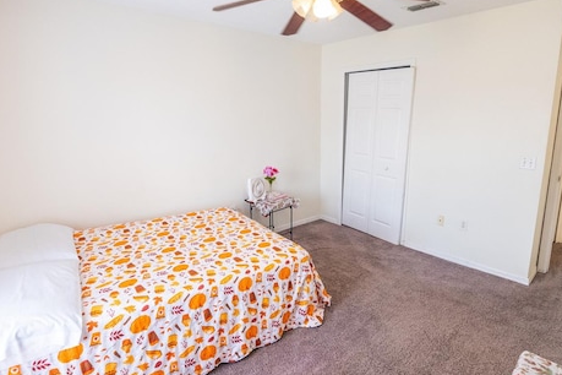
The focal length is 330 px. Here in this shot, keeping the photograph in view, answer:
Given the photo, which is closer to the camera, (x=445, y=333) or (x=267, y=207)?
(x=445, y=333)

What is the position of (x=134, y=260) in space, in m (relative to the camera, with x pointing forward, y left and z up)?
(2.22, 0.97, -0.48)

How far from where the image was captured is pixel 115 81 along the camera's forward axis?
8.89 ft

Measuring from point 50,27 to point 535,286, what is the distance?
4.36 meters

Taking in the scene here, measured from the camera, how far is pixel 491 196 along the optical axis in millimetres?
2862

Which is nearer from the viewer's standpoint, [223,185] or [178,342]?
[178,342]

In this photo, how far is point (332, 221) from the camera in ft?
14.4

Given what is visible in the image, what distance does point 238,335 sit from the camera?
205cm

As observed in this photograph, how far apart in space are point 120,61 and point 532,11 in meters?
3.28

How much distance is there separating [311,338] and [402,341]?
60 cm

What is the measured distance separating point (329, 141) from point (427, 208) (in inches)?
58.0

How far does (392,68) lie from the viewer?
338 centimetres

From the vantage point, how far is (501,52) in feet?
8.53

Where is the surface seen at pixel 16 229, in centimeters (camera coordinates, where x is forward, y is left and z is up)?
(242, 189, -30)

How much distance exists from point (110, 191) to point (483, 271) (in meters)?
3.44

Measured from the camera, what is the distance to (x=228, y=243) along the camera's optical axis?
97.5 inches

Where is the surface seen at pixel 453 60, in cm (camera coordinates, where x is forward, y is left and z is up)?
(290, -160, 117)

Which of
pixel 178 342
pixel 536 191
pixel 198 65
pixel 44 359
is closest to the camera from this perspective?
pixel 44 359

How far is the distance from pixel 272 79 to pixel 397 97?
4.54 feet

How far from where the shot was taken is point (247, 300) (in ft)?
6.80

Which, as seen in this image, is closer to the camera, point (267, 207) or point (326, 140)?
point (267, 207)

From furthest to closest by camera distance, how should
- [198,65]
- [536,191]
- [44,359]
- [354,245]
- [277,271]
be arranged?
[354,245] > [198,65] > [536,191] > [277,271] > [44,359]

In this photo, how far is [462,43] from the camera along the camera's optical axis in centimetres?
282
